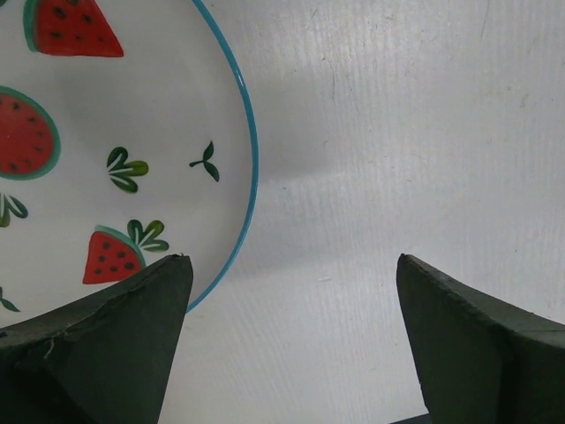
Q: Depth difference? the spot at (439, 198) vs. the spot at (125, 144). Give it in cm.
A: around 3.4 cm
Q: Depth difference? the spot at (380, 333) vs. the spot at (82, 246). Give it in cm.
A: around 5.4 cm
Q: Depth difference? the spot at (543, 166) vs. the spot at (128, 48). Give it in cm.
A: around 4.9 cm
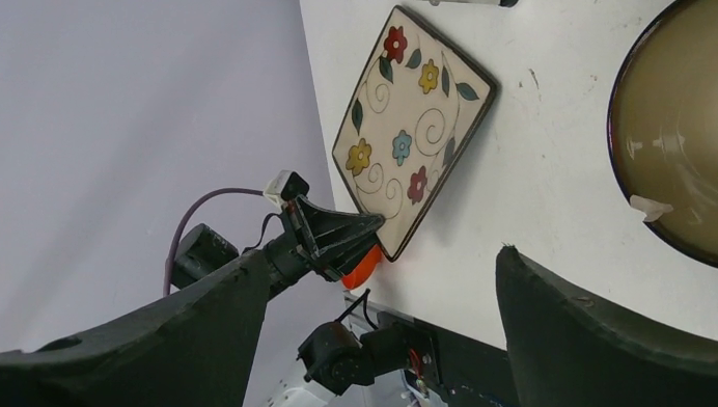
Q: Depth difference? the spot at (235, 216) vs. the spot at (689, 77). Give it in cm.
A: around 71.1 cm
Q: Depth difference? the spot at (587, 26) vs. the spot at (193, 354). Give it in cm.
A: around 18.8 cm
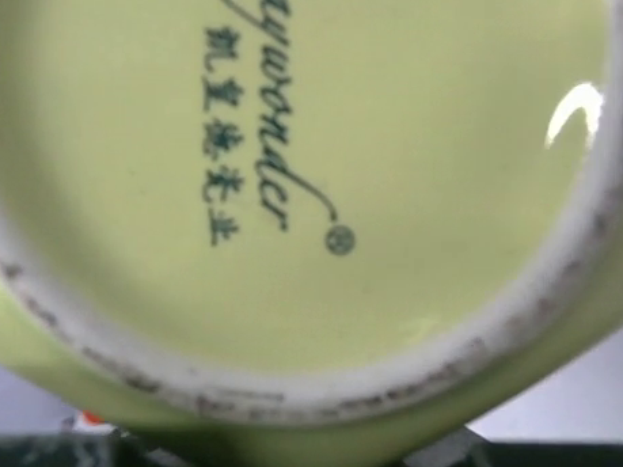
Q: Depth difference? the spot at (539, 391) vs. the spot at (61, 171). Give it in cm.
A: around 21.0 cm
